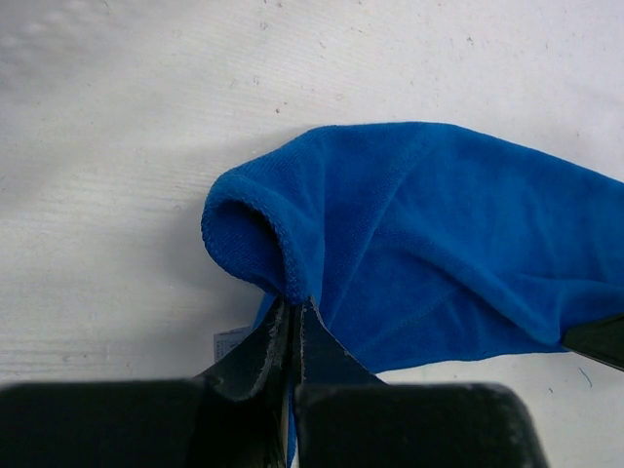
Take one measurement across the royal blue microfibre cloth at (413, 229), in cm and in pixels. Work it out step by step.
Actual size ≈ 14.4 cm
Opposite edges: (409, 122), (419, 364)
Size in the image = √((419 - 409)² + (364 - 122)²) = 242 px
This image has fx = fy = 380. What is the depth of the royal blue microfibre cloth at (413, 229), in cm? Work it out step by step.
Distance from the camera = focal length · actual size / size in the image = 380 · 14.4 / 242 = 22.6 cm
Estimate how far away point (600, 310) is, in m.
0.279
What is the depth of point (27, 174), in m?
0.152
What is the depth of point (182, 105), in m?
0.179
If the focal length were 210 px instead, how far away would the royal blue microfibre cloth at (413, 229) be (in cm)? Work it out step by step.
Distance from the camera = focal length · actual size / size in the image = 210 · 14.4 / 242 = 12.5 cm
